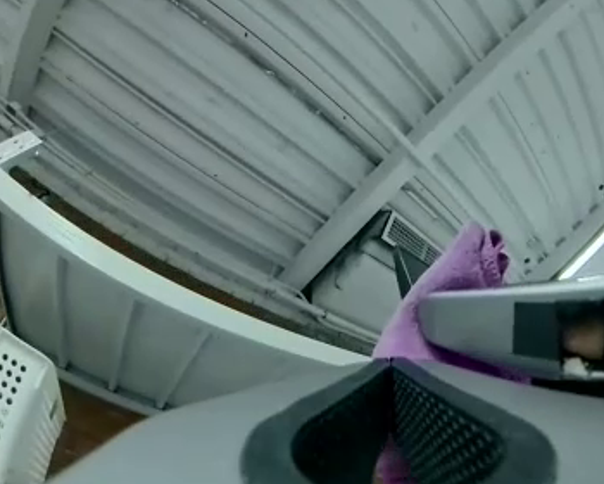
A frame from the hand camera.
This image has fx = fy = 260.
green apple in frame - no
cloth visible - yes
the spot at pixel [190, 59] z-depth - 112 cm
